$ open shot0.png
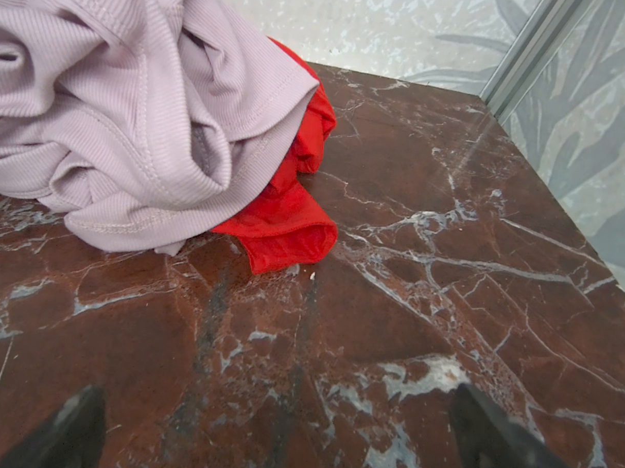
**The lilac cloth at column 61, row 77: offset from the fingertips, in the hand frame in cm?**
8.7 centimetres left, 6.6 centimetres up, 9.1 centimetres forward

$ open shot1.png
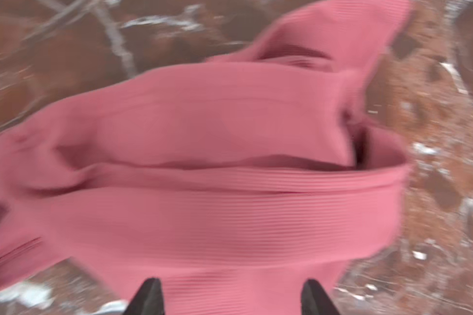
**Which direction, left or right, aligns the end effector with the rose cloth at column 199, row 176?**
Left

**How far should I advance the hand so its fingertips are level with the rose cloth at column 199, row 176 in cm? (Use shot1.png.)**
6.5 centimetres

